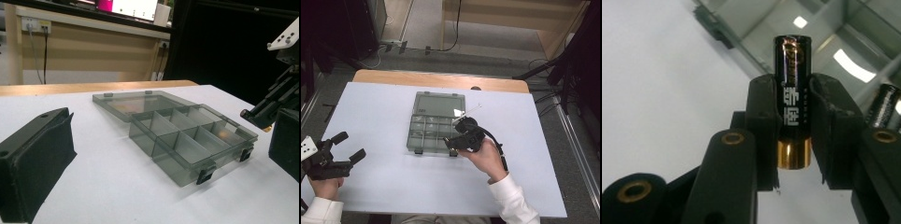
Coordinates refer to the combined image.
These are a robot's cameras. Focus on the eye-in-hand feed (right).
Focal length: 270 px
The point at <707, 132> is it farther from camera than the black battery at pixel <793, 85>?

yes

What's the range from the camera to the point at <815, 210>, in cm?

Somewhere near 16.9 centimetres.

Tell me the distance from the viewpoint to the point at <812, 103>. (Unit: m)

That's 0.093 metres.

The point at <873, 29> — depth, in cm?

Around 15.3 centimetres.

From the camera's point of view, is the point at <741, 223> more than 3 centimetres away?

yes

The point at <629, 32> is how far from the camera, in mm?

Estimated at 240 millimetres.

